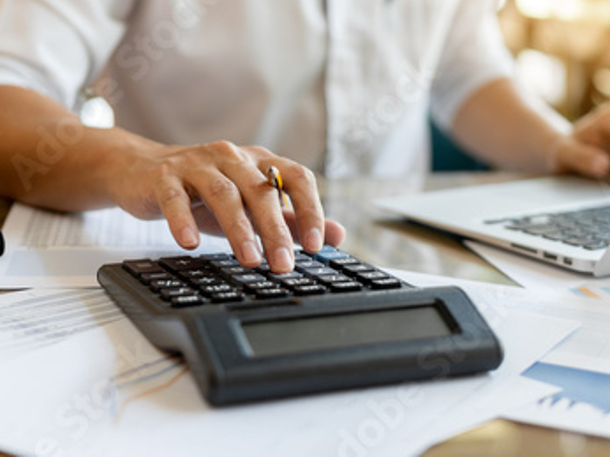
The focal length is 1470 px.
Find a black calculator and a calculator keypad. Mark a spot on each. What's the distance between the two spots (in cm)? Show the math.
Black calculator: at (300, 325), depth ≈ 69.5 cm
Calculator keypad: at (254, 279), depth ≈ 75.5 cm
Gap in the image plane ≈ 3.1 cm
Depth gap = 75.5 − 69.5 = 6.0 cm
Distance = √(gap in the image plane² + depth gap²) = √(3.1² + 6.0²) = 6.8 cm
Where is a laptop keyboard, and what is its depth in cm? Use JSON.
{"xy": [573, 224], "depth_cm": 97.8}
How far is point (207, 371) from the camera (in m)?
0.664
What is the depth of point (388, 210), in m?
1.034
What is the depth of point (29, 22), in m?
1.129
